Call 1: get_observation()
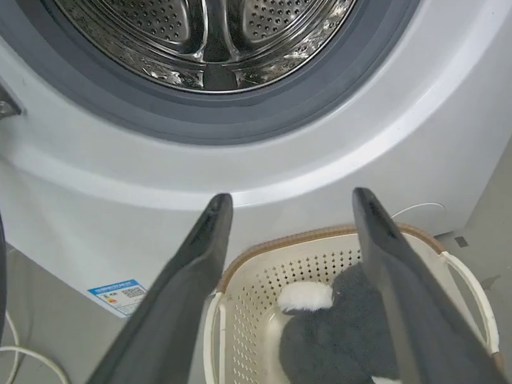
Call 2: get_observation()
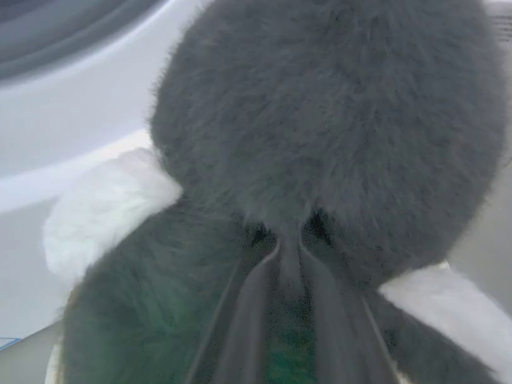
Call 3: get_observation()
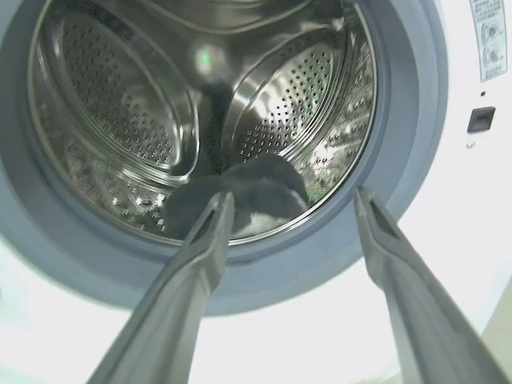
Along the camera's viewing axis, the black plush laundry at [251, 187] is 422 mm out.
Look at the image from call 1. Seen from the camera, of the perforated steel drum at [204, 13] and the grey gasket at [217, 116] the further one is the perforated steel drum.
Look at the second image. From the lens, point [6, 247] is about 243 mm away.
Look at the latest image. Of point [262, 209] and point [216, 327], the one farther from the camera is point [262, 209].
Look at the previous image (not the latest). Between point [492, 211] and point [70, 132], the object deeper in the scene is point [492, 211].
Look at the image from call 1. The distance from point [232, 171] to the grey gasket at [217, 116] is 65 mm.
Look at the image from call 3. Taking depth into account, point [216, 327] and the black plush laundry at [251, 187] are 178 mm apart.
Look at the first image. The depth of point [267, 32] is 597 mm.
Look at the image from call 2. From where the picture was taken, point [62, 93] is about 187 mm away.
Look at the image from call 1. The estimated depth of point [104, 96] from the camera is 274 mm.
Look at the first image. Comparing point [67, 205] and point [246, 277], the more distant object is point [246, 277].
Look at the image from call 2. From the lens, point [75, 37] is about 167 mm away.
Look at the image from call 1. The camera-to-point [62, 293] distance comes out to 636 mm.
